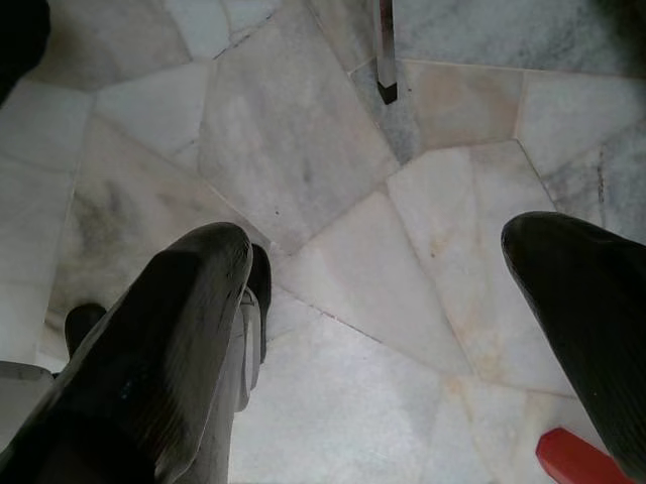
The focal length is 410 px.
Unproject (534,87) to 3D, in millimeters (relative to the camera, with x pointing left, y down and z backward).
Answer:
(-345, -246, -665)

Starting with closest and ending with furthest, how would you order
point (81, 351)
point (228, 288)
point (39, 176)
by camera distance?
1. point (81, 351)
2. point (228, 288)
3. point (39, 176)

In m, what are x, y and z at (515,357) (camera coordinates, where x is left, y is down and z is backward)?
(-0.317, 0.198, -0.671)

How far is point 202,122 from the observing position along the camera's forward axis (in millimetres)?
619

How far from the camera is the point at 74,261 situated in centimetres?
61.4

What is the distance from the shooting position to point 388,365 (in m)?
0.66

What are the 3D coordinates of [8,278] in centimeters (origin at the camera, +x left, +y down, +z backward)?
(47.2, 6.2, -61.0)

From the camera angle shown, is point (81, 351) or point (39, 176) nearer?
point (81, 351)

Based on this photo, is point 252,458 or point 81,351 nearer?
point 81,351

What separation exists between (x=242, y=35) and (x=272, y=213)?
0.27m

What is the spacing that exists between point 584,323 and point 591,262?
0.038 feet

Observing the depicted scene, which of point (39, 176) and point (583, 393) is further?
point (39, 176)

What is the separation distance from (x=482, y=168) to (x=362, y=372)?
38.1cm

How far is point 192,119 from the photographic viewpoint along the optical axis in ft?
2.03

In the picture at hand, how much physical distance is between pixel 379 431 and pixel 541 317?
0.65 m

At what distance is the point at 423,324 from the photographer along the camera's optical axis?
0.66 m

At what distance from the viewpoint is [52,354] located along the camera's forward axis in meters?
0.62

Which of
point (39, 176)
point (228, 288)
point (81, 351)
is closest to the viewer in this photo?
point (81, 351)

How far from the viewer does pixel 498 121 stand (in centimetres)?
66.0

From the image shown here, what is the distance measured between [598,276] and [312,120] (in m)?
0.60

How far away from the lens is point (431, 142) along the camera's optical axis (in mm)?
649

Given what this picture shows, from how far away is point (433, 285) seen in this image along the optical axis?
0.66 meters

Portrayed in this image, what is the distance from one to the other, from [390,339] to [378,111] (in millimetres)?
362
